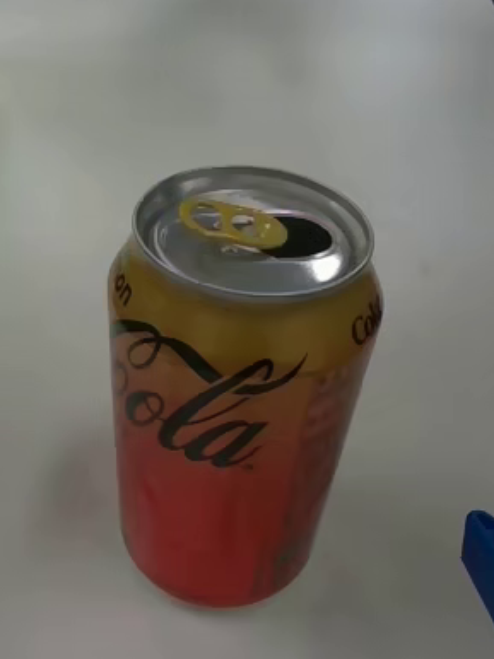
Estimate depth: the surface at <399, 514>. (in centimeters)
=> Around 24.7 centimeters.
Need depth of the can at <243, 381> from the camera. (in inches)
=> Around 5.7 inches.
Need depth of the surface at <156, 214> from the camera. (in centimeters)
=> Around 15.8 centimeters.
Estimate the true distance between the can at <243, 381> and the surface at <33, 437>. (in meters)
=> Around 0.142 meters.
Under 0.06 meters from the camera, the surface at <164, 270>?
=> No.
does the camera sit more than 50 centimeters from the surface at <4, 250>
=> No.
